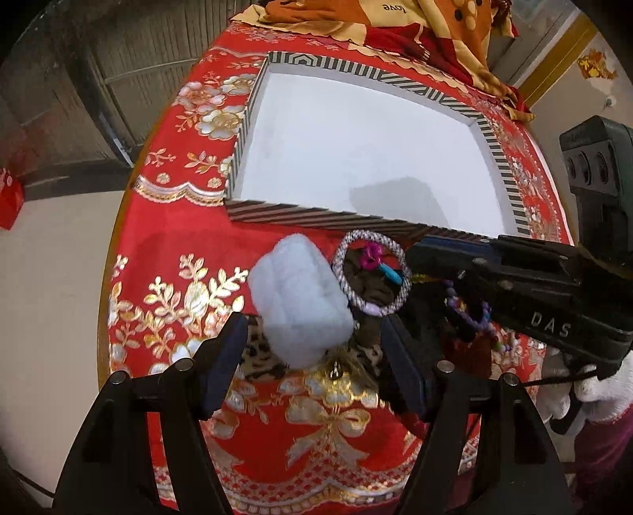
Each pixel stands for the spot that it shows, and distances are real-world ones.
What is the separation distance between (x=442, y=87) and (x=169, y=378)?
0.543m

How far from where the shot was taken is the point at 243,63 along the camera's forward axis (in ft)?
0.827

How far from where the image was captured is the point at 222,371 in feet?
0.261

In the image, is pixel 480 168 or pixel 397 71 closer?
pixel 480 168

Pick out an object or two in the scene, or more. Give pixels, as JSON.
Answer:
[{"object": "pale tiled floor", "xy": [52, 277]}]

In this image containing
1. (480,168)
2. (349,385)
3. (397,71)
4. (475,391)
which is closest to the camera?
(475,391)

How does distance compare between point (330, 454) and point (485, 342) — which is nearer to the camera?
point (330, 454)

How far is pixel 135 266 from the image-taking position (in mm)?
156

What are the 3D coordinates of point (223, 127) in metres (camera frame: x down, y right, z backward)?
(-0.135, -0.092, -0.213)

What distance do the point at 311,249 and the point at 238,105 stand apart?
201mm

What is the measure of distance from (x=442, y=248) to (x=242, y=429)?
18.8cm

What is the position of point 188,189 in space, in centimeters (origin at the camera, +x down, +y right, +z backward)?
(-6.1, -10.8, -18.7)

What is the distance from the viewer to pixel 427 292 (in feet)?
0.554

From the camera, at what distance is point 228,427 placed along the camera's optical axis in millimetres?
144

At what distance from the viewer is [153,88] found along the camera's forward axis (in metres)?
0.613

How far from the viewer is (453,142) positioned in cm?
27.0

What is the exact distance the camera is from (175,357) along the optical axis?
0.152 m

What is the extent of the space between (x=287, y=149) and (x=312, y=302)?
0.517 feet
